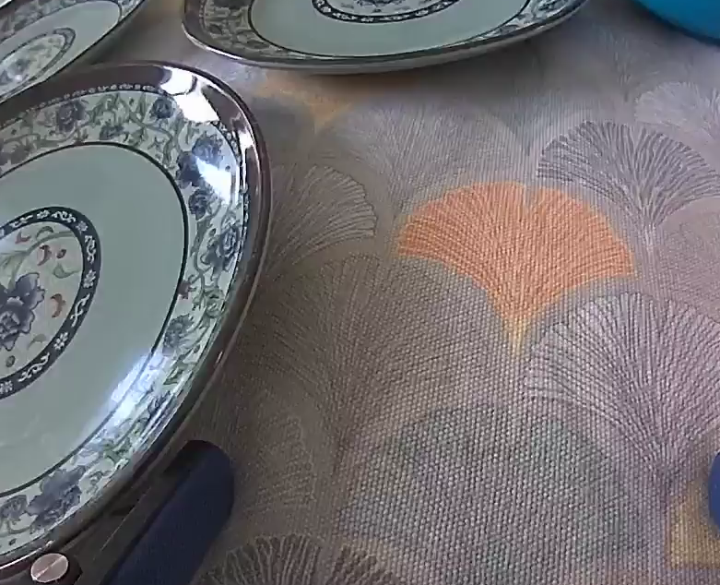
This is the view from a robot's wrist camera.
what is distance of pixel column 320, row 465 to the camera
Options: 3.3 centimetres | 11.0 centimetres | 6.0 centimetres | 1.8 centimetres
11.0 centimetres
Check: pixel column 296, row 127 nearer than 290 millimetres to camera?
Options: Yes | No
Yes
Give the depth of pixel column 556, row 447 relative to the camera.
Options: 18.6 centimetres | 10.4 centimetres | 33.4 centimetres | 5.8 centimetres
10.4 centimetres
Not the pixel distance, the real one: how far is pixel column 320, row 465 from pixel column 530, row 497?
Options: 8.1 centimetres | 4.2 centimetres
4.2 centimetres
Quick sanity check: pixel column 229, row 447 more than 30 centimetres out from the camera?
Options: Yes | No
No
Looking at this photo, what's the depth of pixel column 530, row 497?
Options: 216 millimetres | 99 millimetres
99 millimetres
